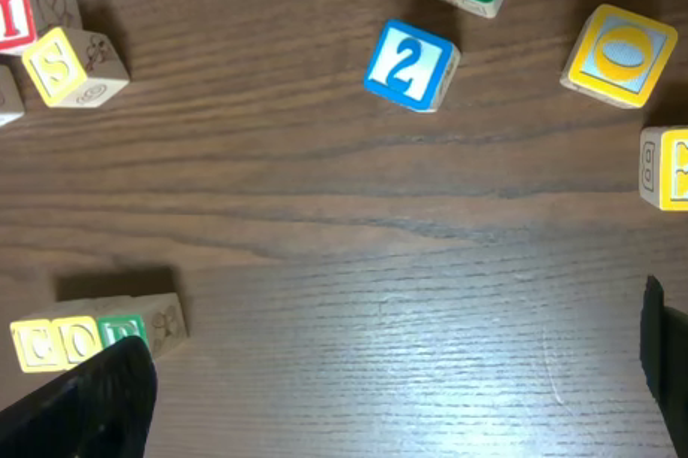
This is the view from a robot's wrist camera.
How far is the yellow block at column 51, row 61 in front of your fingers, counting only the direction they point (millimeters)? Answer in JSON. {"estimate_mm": 167}
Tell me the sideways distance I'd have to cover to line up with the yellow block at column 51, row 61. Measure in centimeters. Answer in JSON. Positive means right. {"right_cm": -16.4}
